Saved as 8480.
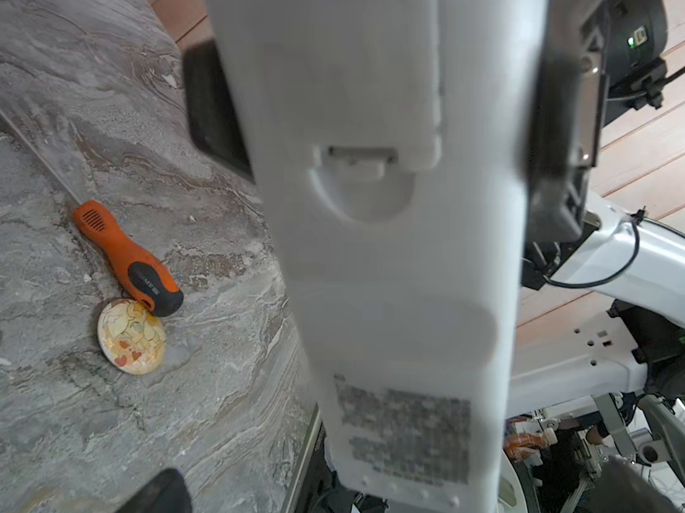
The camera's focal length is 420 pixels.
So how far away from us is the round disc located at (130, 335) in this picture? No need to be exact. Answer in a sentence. Along the camera's viewing axis, the round disc located at (130, 335) is 32cm out.
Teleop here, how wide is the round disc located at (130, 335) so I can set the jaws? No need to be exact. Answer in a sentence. The true width of the round disc located at (130, 335) is 5cm.
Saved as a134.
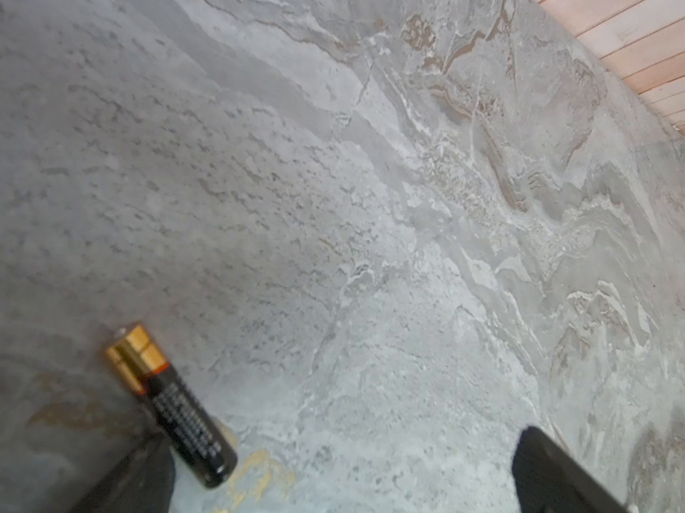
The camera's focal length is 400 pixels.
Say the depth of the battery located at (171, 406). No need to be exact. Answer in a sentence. The distance from the camera to the battery located at (171, 406) is 10cm.
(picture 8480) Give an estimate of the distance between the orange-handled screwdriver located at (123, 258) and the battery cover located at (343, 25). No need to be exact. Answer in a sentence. The battery cover located at (343, 25) lies at a distance from the orange-handled screwdriver located at (123, 258) of about 34cm.
